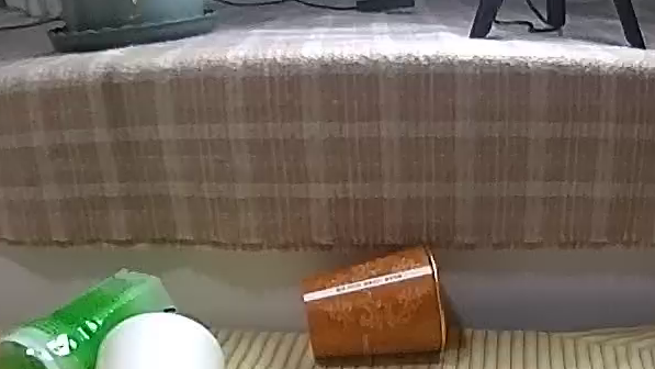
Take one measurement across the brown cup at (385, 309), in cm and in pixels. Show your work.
Actual size ≈ 8.4 cm
Edges: (306, 324), (443, 299)
Apparent size = √((443 − 306)² + (324 − 299)²) = 139 px
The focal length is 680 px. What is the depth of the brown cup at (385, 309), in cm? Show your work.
Distance = focal length × actual size / apparent size = 680 × 8.4 / 139 = 41.1 cm
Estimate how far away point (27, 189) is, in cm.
47.3
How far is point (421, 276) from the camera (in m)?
0.394
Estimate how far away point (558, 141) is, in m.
0.383
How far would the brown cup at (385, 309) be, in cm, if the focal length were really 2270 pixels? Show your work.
Distance = focal length × actual size / apparent size = 2270 × 8.4 / 139 = 137.2 cm
